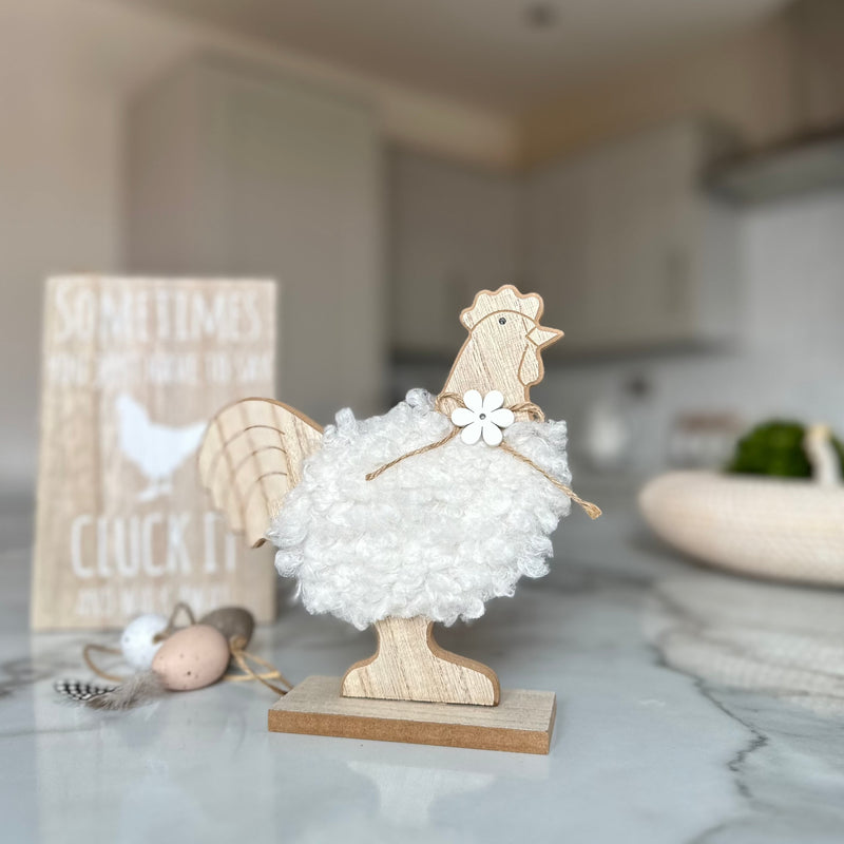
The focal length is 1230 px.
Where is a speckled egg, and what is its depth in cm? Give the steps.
Pixel: (192, 658)
Opposite edges: (158, 675), (226, 641)
Size in the image = √((226 − 158)² + (675 − 641)²) = 76 px
True size ≈ 3.5 cm
Distance from the camera = focal length × true size / size in the image = 1230 × 3.5 / 76 = 56.6 cm
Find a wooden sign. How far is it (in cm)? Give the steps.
Pixel: (142, 446)
Opposite edges: (120, 624), (161, 279)
Size in the image = √((161 − 120)² + (624 − 279)²) = 347 px
True size ≈ 19.9 cm
Distance from the camera = focal length × true size / size in the image = 1230 × 19.9 / 347 = 70.5 cm
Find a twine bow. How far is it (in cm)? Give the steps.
Pixel: (503, 445)
Opposite edges: (391, 460), (598, 506)
Size in the image = √((598 − 391)² + (506 − 460)²) = 212 px
True size ≈ 9.2 cm
Distance from the camera = focal length × true size / size in the image = 1230 × 9.2 / 212 = 53.4 cm
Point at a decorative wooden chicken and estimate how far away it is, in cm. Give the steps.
Pixel: (408, 500)
Opposite edges: (304, 601), (560, 336)
Size in the image = √((560 − 304)² + (601 − 336)²) = 368 px
True size ≈ 15.9 cm
Distance from the camera = focal length × true size / size in the image = 1230 × 15.9 / 368 = 53.1 cm
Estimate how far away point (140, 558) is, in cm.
70.2
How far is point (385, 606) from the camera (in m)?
0.527
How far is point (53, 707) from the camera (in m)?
0.557
